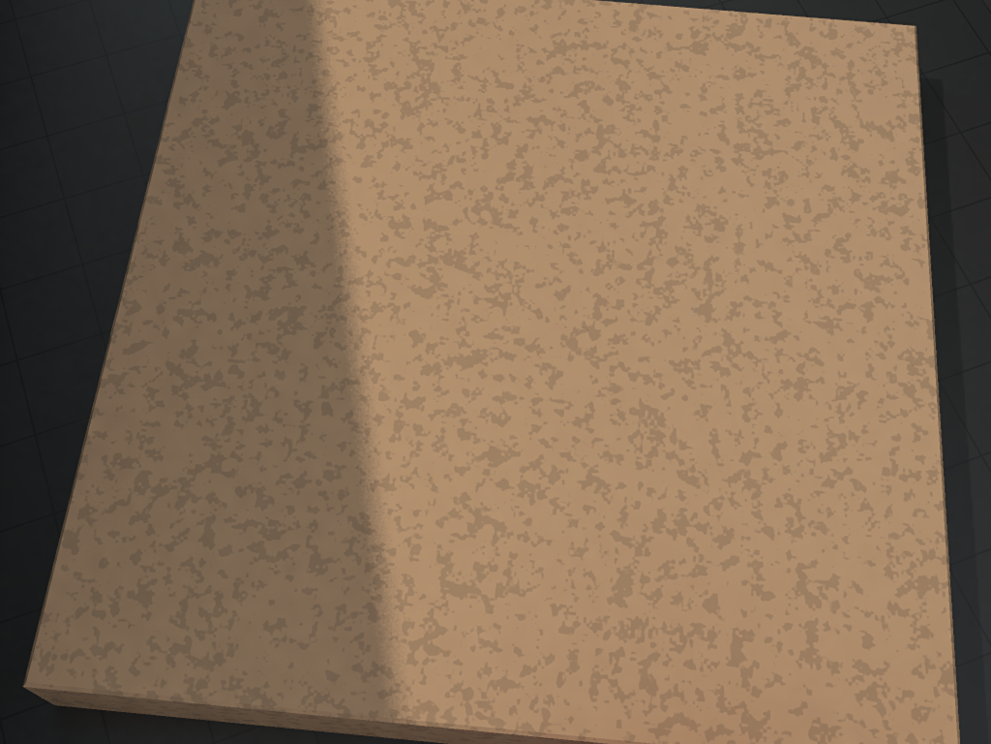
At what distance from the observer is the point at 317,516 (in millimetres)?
277

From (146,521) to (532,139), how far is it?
0.13 m

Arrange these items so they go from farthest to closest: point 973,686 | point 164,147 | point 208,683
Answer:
point 164,147 > point 973,686 > point 208,683

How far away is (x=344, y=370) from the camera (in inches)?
11.51

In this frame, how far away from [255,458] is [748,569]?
0.368ft

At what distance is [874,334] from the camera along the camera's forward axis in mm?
298

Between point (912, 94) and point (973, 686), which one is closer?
point (973, 686)

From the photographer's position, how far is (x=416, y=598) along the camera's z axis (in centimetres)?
27.0

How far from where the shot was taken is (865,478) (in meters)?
0.28

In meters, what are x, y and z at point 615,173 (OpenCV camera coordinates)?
(0.030, -0.050, 0.316)

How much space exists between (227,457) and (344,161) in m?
0.08

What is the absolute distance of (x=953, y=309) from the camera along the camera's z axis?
1.074 feet

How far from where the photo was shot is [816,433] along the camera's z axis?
0.29 metres

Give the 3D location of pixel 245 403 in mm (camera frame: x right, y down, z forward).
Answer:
(-58, 7, 289)

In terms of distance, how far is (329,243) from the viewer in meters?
0.31

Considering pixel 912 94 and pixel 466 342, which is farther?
pixel 912 94

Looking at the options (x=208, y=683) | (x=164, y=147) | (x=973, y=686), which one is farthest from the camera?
(x=164, y=147)

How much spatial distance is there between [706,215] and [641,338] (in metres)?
0.04

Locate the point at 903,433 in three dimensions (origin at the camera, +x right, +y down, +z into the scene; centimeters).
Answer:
(9.4, 1.4, 28.7)

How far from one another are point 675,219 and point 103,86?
167 mm

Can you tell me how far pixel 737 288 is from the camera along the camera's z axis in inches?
11.92

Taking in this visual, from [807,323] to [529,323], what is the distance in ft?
0.22
